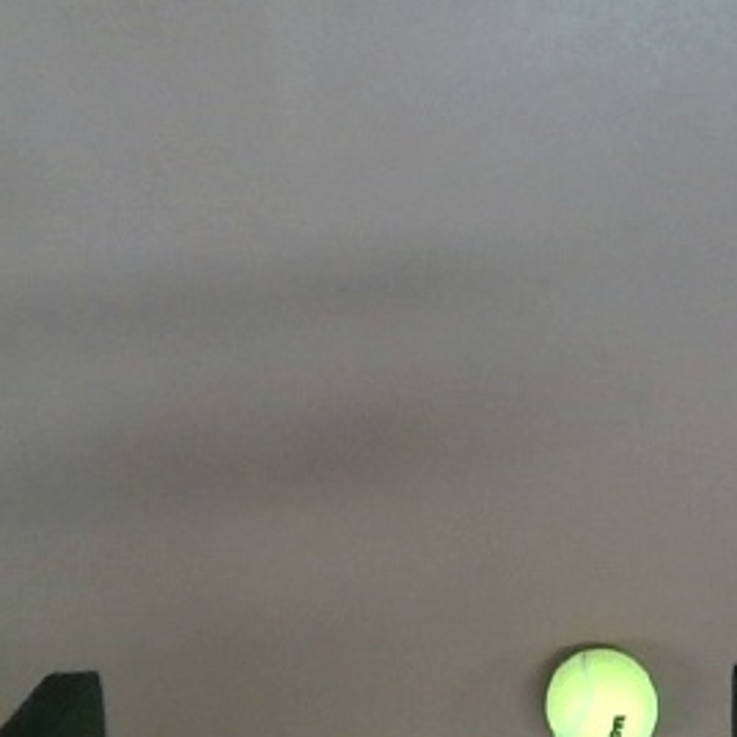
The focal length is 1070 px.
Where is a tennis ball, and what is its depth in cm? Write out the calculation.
Pixel: (598, 705)
Edges: (543, 706), (658, 706)
Span in the image = 658 - 543 = 115 px
Real span ≈ 7.1 cm
Depth = focal length * real span / span in the image = 1070 * 7.1 / 115 = 66.1 cm
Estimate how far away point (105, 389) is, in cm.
66.0
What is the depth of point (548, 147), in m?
0.629
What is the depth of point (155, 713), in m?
0.702
